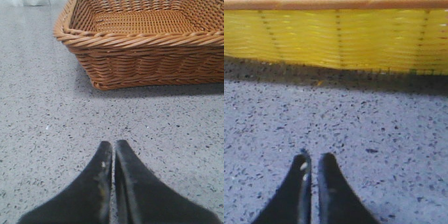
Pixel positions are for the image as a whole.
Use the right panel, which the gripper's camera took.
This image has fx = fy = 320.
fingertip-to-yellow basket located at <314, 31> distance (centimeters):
10
